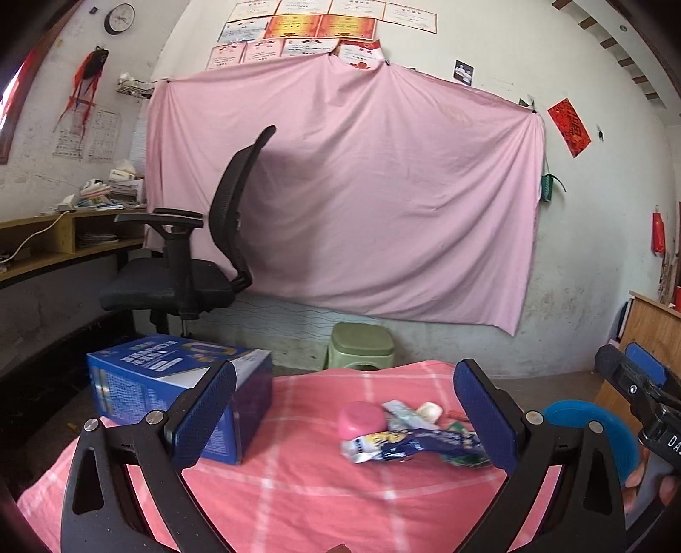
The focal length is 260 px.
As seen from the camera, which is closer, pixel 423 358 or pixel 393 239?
pixel 393 239

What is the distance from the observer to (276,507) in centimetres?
14.4

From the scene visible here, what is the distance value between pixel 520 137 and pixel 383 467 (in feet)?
4.488

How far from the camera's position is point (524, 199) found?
36.46 inches

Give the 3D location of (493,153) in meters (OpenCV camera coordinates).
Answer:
(0.677, -0.596, 0.908)

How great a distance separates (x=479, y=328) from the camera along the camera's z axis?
1143 millimetres

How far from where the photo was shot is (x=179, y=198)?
3.070ft

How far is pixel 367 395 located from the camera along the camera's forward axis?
1.041 feet

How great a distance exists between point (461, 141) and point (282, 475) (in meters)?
1.208

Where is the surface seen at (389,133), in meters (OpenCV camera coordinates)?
(0.195, -0.619, 0.914)

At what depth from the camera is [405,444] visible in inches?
7.84

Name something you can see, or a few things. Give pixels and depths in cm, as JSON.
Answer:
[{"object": "blue printed box", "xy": [178, 383], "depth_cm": 17.3}, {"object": "pink round lid", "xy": [361, 418], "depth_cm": 25.2}, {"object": "green stool", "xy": [362, 345], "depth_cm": 90.7}, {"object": "black office chair", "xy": [191, 272], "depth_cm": 56.5}, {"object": "pink checked cloth", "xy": [297, 480], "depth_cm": 17.5}, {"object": "blue foil wrapper", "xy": [408, 443], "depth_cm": 19.9}]

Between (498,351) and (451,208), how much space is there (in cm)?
79.4

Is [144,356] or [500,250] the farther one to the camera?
[500,250]

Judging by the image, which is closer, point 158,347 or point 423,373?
point 158,347

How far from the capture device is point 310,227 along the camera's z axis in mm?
1001

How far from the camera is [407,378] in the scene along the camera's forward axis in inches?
14.04

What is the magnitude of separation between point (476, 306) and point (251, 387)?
111.1 cm
